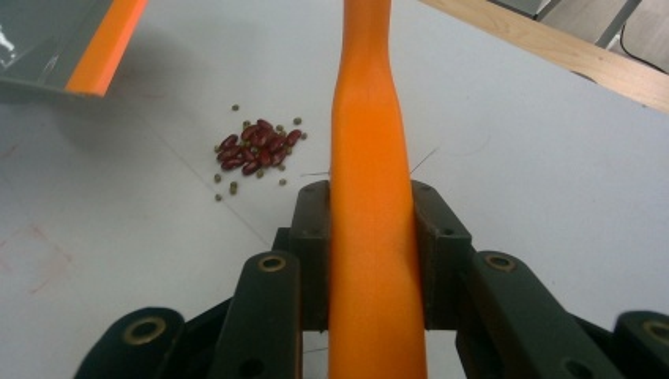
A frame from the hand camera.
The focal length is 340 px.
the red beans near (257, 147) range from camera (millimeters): 243
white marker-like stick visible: no
